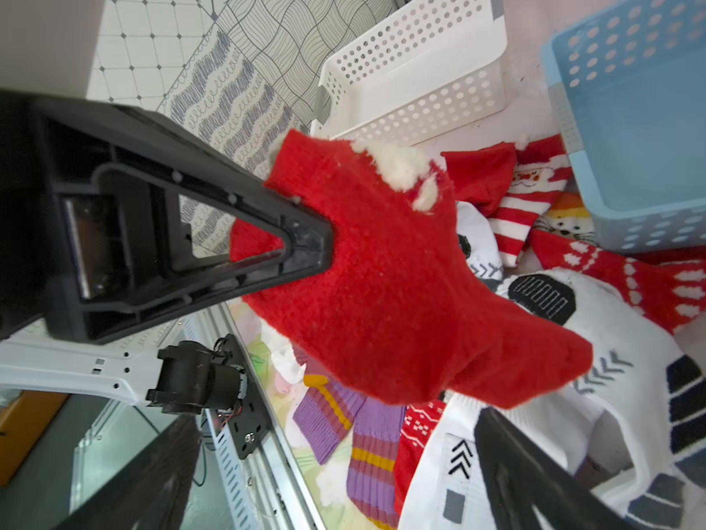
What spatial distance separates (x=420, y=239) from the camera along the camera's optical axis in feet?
0.315

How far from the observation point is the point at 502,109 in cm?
40.7

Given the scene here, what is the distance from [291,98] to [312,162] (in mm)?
625

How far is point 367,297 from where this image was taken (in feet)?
0.311

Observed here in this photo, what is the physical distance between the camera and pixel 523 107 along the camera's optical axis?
0.396 metres

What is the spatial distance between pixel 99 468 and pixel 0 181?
88.8 centimetres

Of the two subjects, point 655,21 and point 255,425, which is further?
point 255,425

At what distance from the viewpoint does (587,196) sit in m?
0.238

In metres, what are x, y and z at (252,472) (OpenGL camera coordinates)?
(-0.145, -0.277, -0.421)

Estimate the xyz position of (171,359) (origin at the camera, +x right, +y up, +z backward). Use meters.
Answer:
(-0.253, -0.123, -0.398)

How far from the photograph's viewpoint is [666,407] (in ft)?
0.683

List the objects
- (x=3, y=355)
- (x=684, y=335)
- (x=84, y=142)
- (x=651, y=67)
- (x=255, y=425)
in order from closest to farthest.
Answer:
(x=84, y=142)
(x=684, y=335)
(x=3, y=355)
(x=651, y=67)
(x=255, y=425)

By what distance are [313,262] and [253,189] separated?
0.089 ft

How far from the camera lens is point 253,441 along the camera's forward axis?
0.431 m

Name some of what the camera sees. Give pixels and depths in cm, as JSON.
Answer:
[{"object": "fuzzy red sock", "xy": [393, 285], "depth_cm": 9.5}, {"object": "white basket", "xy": [417, 106], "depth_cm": 40.4}]

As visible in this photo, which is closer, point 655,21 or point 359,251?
point 359,251

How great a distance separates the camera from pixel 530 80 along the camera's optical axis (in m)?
0.403

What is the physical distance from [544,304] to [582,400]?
0.236 ft
